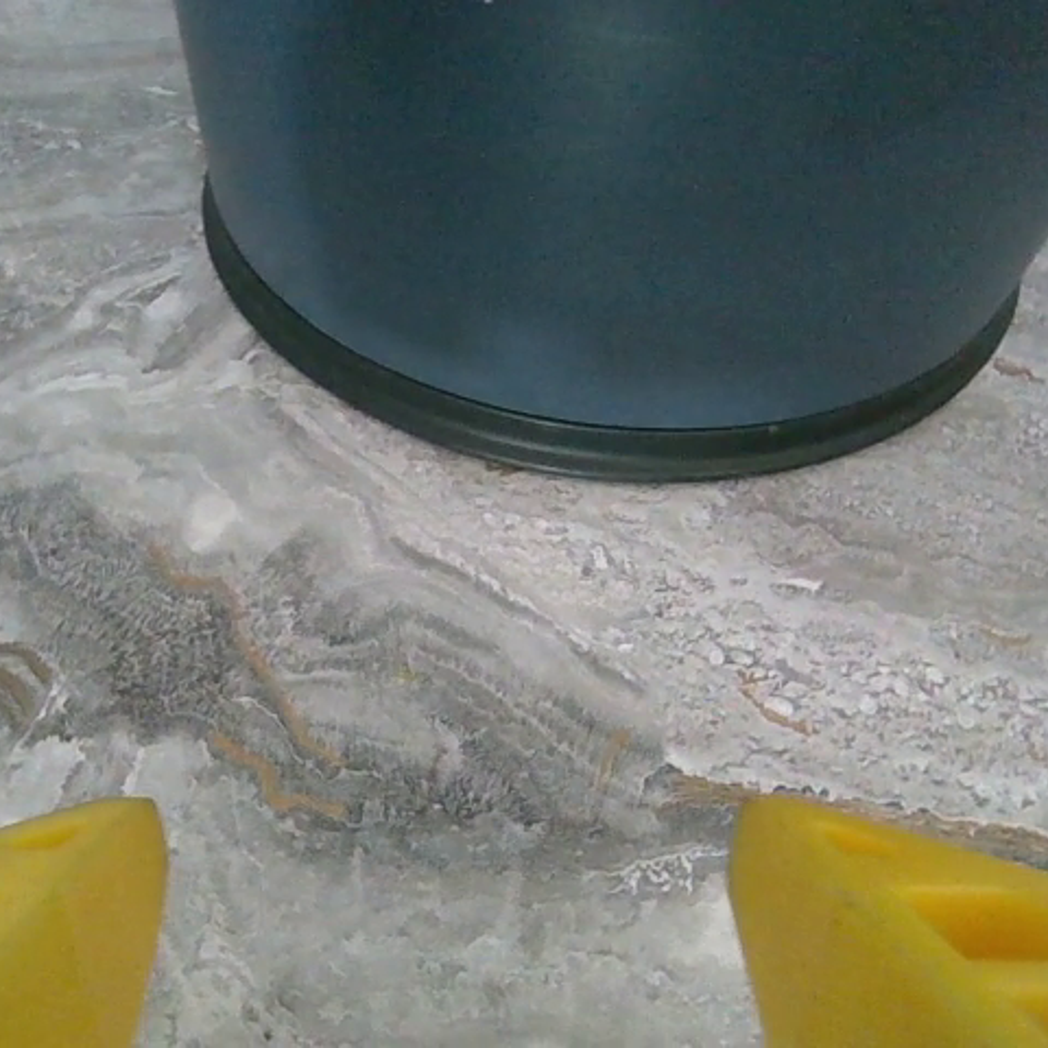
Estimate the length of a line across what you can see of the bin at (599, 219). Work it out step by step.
Physical span ≈ 19.3 cm
Opposite edges: (208, 241), (1044, 241)
Apparent span = 1044 − 208 = 836 px
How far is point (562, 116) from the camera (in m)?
0.132
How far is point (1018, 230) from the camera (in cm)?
16.7
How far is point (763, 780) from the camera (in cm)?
15.2
